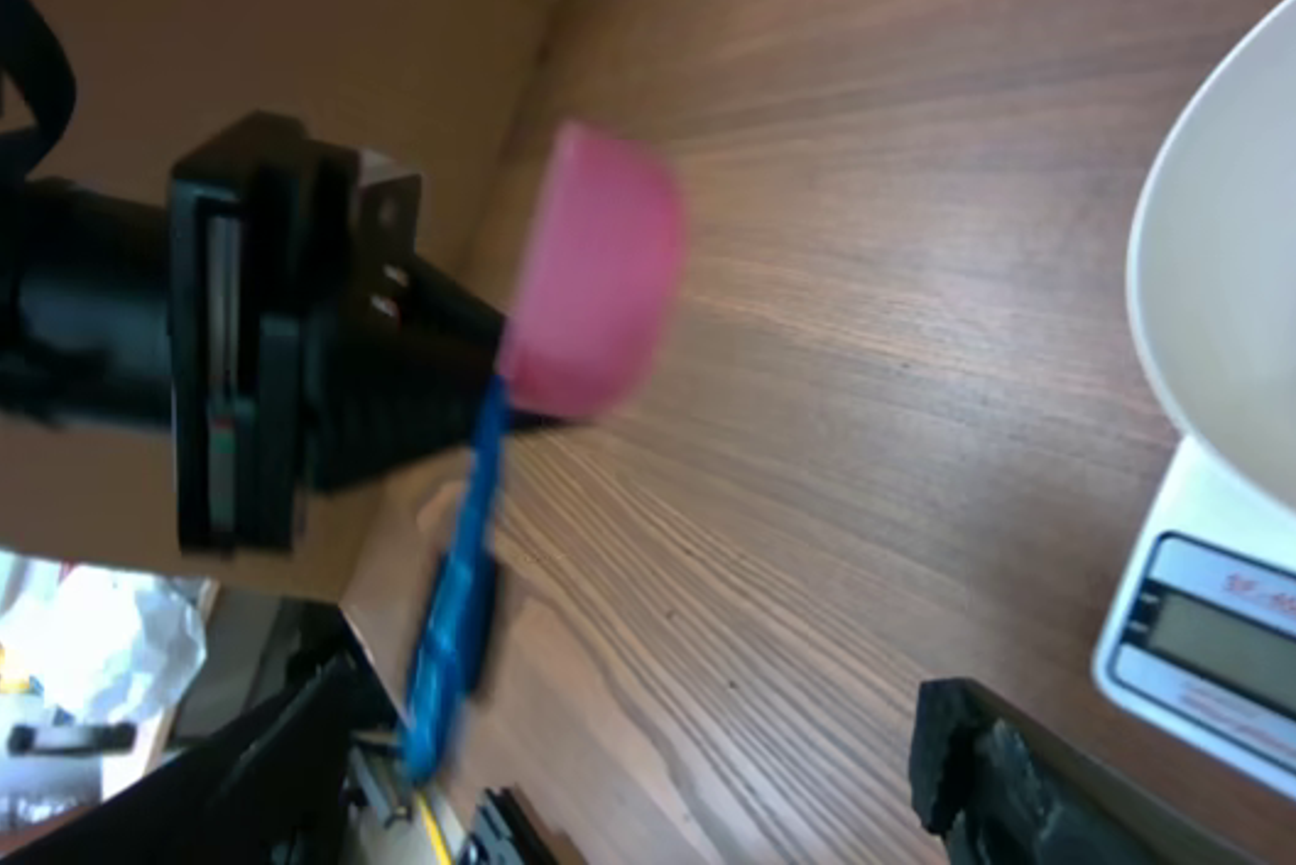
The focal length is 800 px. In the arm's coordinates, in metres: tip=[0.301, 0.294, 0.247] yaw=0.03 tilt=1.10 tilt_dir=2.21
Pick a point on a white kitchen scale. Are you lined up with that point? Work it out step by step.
White kitchen scale: at (1265, 655)
Spot straight below the gripper: (1224, 736)
Error right in the image: about 0.017 m
Error up in the image: about 0.023 m
Image right, in the arm's axes = (cos(yaw), sin(yaw)) = (cos(0.03), sin(0.03)) = (1.000, 0.030)
Image up, in the arm's axes = (-sin(yaw), cos(yaw)) = (-0.030, 1.000)
Move = error right * image right + error up * image up = 0.017 * (1.000, 0.030) + 0.023 * (-0.030, 1.000) = (0.016, 0.024) m
New position = tip + move = (0.301, 0.294) + (0.016, 0.024) = (0.317, 0.318) m
Distance to move = sqrt(0.016^2 + 0.024^2) = 0.029 m
Lined up (within 0.02 m)? 0.029 >= 0.02, so no
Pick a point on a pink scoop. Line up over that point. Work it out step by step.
Pink scoop: at (606, 248)
Spot straight below the gripper: (1224, 736)
Error right in the image: about -0.044 m
Error up in the image: about 0.101 m
Image right, in the arm's axes = (cos(yaw), sin(yaw)) = (cos(0.03), sin(0.03)) = (1.000, 0.030)
Image up, in the arm's axes = (-sin(yaw), cos(yaw)) = (-0.030, 1.000)
Move = error right * image right + error up * image up = -0.044 * (1.000, 0.030) + 0.101 * (-0.030, 1.000) = (-0.047, 0.100) m
New position = tip + move = (0.301, 0.294) + (-0.047, 0.100) = (0.254, 0.394) m
Distance to move = sqrt((-0.047)^2 + 0.100^2) = 0.110 m
Lined up before the move (within 0.02 m)? 0.110 >= 0.02, so no
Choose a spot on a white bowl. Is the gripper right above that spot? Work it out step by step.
White bowl: at (1280, 275)
Spot straight below the gripper: (1224, 736)
Error right in the image: about 0.053 m
Error up in the image: about 0.125 m
Image right, in the arm's axes = (cos(yaw), sin(yaw)) = (cos(0.03), sin(0.03)) = (1.000, 0.030)
Image up, in the arm's axes = (-sin(yaw), cos(yaw)) = (-0.030, 1.000)
Move = error right * image right + error up * image up = 0.053 * (1.000, 0.030) + 0.125 * (-0.030, 1.000) = (0.049, 0.127) m
New position = tip + move = (0.301, 0.294) + (0.049, 0.127) = (0.350, 0.421) m
Distance to move = sqrt(0.049^2 + 0.127^2) = 0.136 m
Lined up (within 0.02 m)? 0.136 >= 0.02, so no
